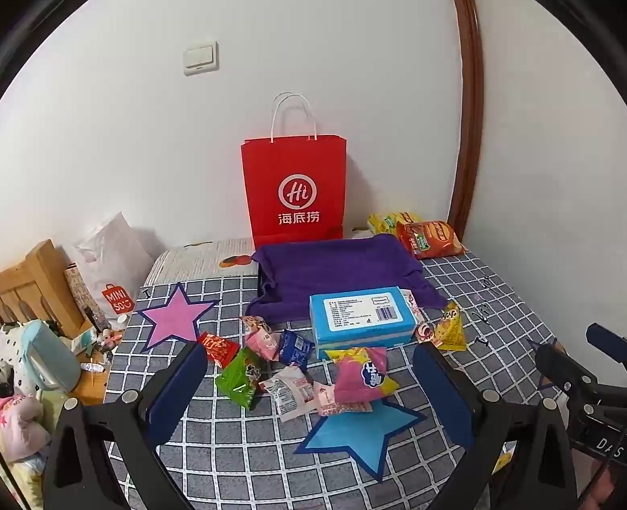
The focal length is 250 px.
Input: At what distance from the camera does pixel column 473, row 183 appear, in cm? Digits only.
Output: 69.5
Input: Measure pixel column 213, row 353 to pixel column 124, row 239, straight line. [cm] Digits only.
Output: 41.5
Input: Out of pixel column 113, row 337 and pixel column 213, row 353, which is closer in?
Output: pixel column 213, row 353
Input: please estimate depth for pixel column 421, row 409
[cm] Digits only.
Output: 26.4
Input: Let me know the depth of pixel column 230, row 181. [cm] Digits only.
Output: 60.1
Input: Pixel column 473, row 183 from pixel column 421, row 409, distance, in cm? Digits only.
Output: 74.6
